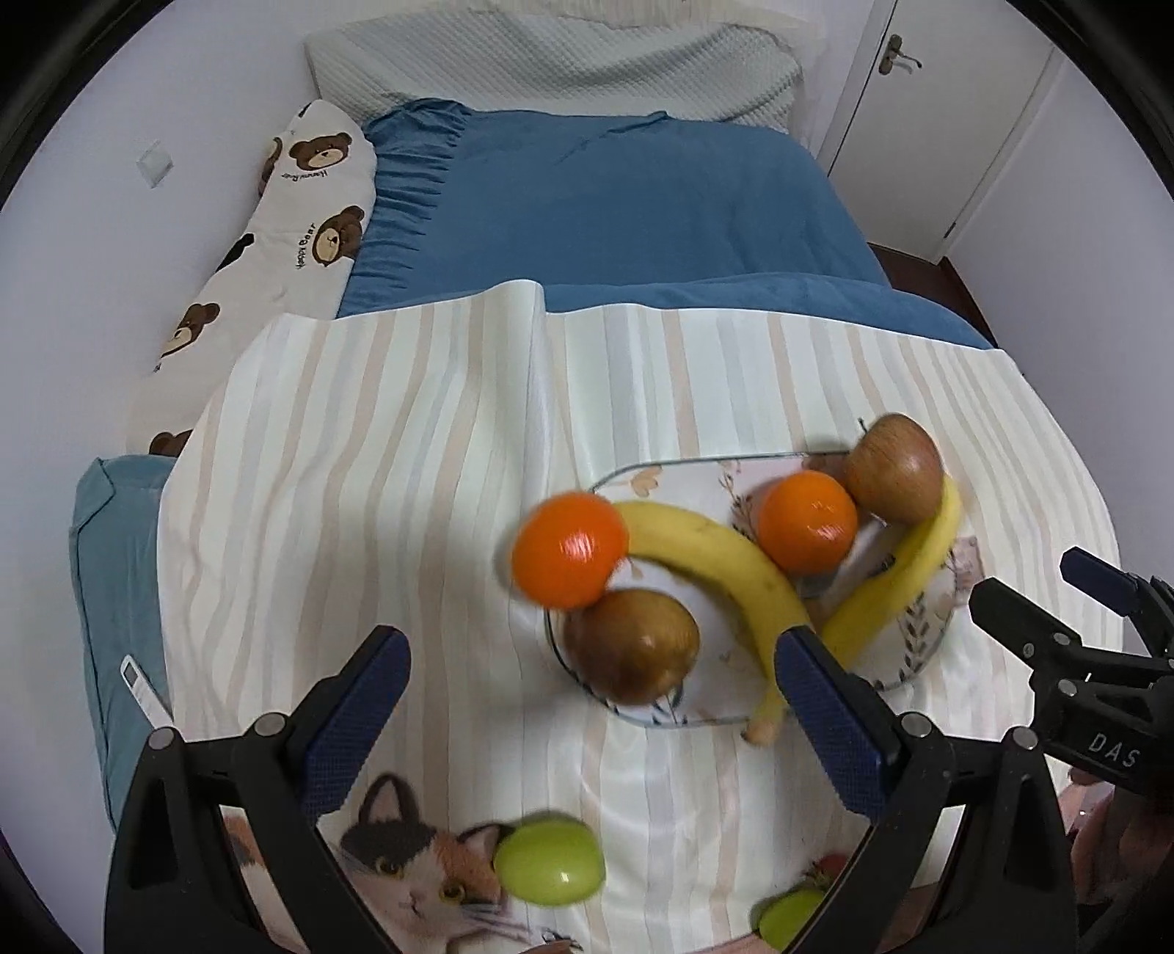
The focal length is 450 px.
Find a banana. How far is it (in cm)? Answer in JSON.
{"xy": [726, 566], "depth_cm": 23.4}
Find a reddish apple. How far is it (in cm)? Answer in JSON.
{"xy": [896, 478], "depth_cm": 20.0}
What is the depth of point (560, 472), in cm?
25.9
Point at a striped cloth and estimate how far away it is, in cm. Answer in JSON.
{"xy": [366, 478], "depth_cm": 24.8}
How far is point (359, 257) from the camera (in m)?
0.722
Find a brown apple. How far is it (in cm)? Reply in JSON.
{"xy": [635, 641], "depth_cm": 20.2}
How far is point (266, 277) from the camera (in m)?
0.634
